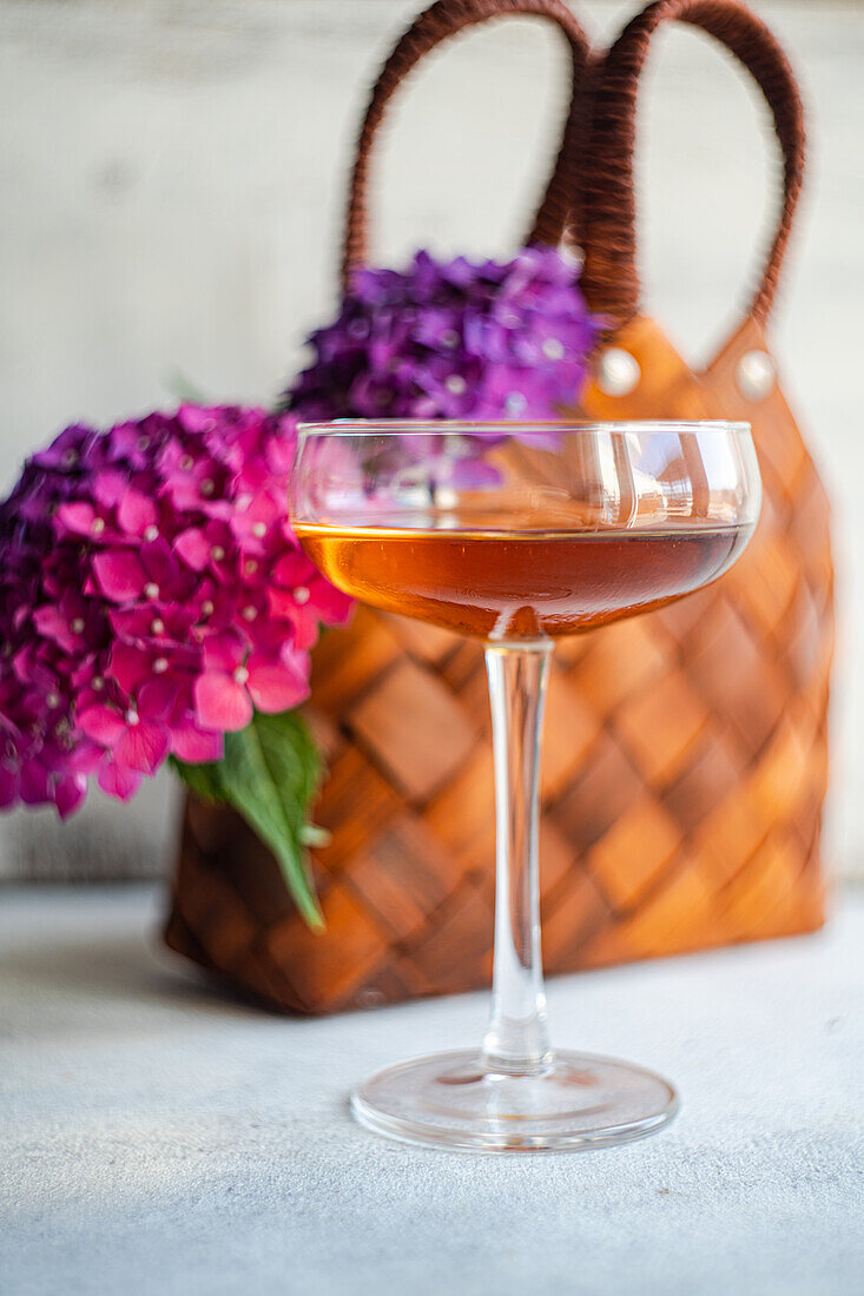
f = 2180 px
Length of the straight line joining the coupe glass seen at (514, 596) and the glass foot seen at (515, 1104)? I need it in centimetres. 11.2
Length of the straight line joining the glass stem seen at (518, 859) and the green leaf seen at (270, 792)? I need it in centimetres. 6.8
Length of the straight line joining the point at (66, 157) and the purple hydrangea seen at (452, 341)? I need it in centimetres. 19.9
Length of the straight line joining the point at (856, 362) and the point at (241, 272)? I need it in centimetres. 20.3
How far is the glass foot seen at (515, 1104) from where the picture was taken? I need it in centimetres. 47.6
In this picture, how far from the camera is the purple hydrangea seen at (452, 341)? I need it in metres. 0.538
